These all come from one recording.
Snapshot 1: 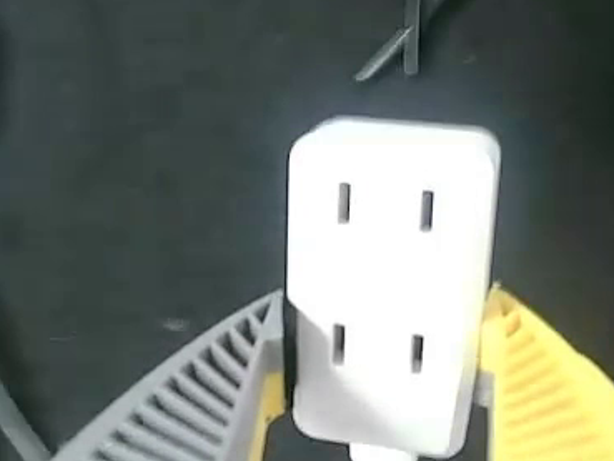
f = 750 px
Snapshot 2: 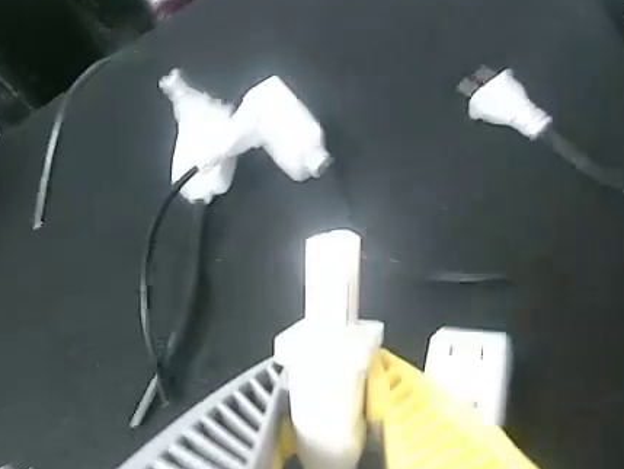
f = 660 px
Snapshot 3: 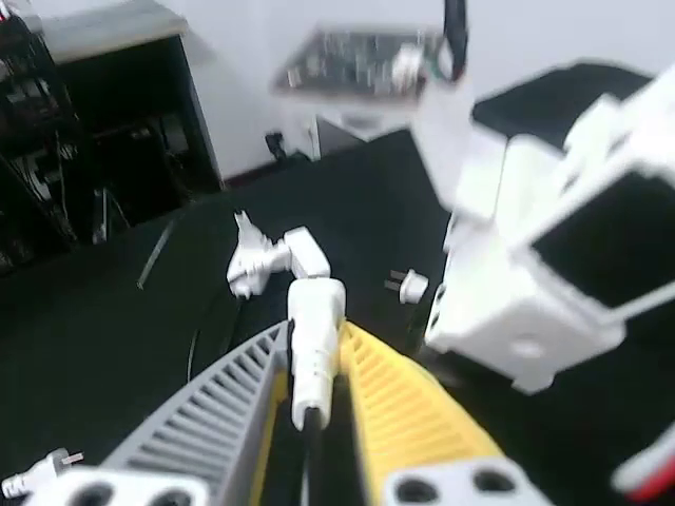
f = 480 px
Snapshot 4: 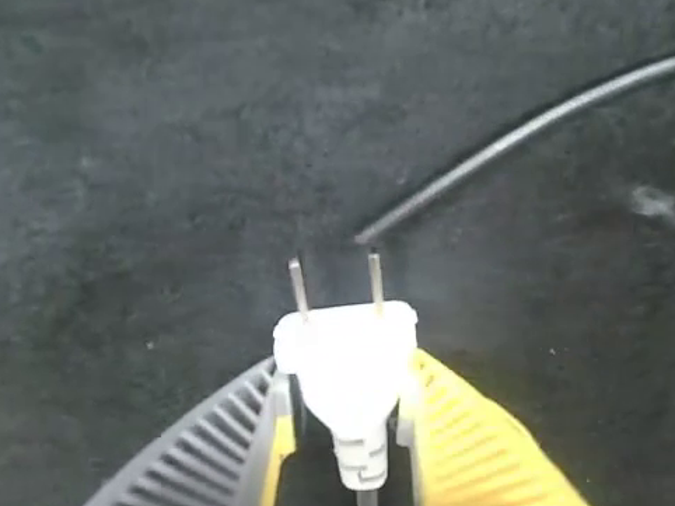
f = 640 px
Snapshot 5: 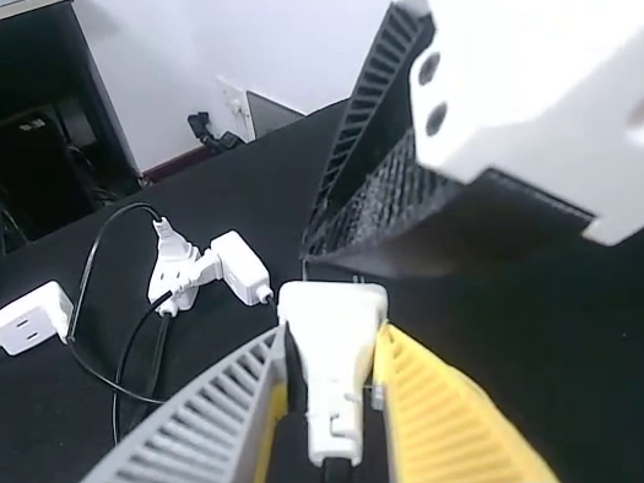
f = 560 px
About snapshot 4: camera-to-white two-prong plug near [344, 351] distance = 12cm
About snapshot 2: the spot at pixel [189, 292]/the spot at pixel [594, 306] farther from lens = the spot at pixel [189, 292]
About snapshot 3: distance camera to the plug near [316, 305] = 13cm
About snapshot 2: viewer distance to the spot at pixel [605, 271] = 28cm
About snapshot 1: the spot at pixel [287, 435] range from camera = 28cm
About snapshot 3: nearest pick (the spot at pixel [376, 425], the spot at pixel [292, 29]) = the spot at pixel [376, 425]
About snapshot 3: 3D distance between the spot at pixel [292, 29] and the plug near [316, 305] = 143cm
